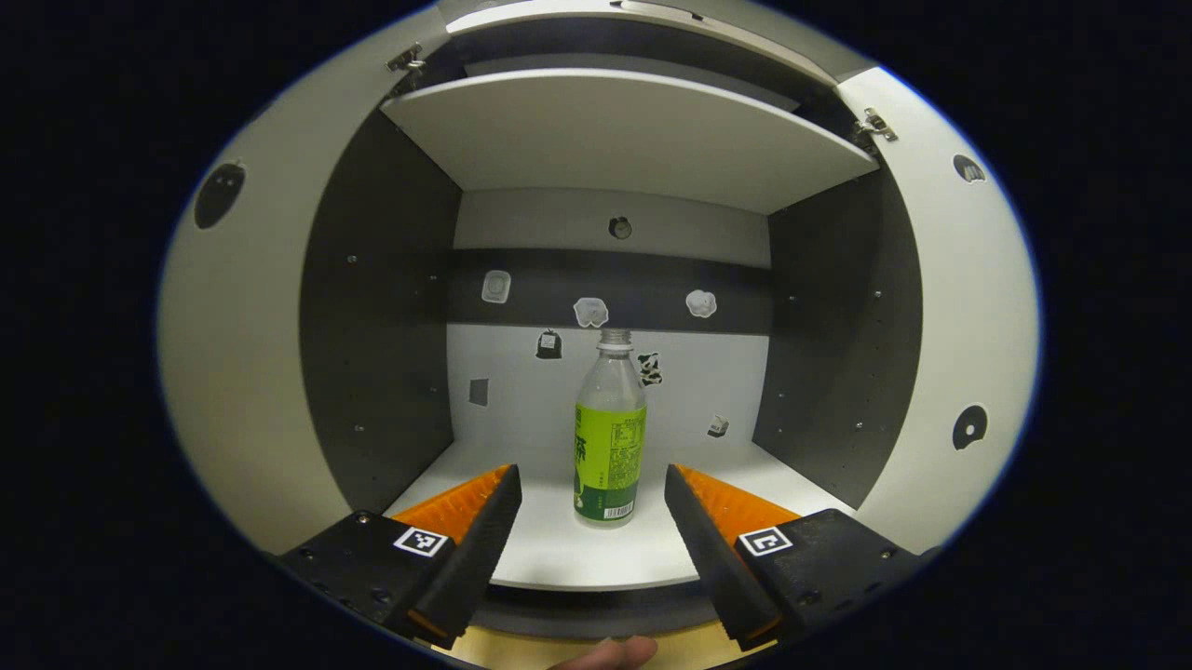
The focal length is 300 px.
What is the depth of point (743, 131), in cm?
19.2
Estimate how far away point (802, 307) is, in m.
0.337
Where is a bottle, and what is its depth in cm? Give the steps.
Position in the image: (610, 406)
Endpoints: (576, 426), (645, 429)
Size in pixels = sqrt((645 - 576)**2 + (429 - 426)**2) = 69 px
Real size ~ 5.6 cm
Distance from the camera = focal length * real size / size in pixels = 300 * 5.6 / 69 = 24.3 cm
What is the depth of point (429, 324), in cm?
32.2
